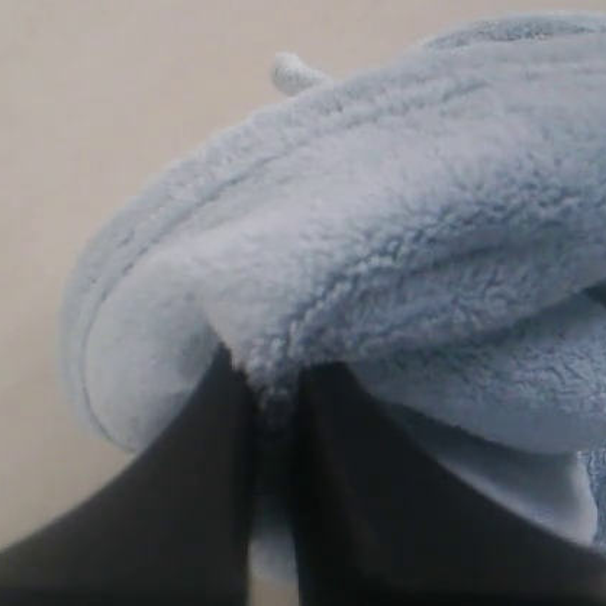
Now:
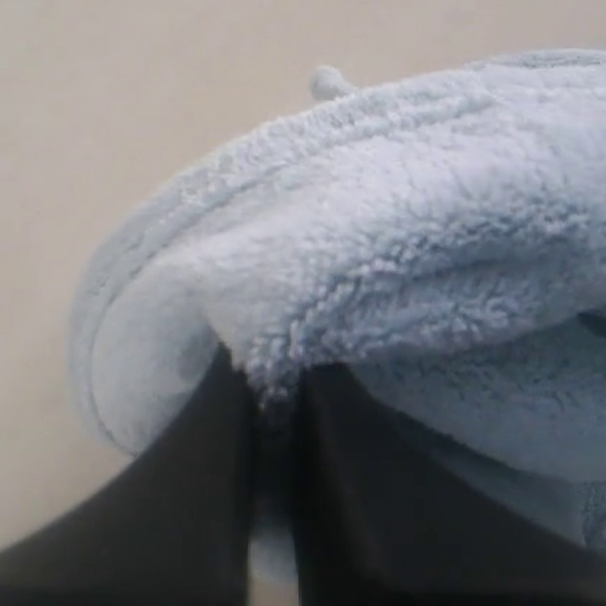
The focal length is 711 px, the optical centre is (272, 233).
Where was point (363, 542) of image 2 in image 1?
on the gripper
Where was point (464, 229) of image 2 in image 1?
[459, 220]
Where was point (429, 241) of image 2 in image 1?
[425, 234]
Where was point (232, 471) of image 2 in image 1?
on the gripper
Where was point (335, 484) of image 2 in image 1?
on the gripper
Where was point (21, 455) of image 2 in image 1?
[18, 452]
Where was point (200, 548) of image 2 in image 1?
on the gripper
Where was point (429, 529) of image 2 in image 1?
on the gripper
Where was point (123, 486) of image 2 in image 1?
on the gripper
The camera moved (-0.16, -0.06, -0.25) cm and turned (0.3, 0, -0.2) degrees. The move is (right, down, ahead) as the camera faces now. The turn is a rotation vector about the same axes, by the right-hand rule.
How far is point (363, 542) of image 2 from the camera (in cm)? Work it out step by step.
Same point in image 1: it moves with the camera, so can't triangulate
Depth ≈ 6.0 cm
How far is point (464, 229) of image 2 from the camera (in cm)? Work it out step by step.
Same point in image 1: (459, 220)
Lens distortion: small
Corrected for the turn = (459, 220) rotated by (-0.3, 0, 0.2) degrees = (459, 224)
Parallax in x = 459 − 464 = -5 px, too small to triangulate
Depth ≈ 10.7 cm
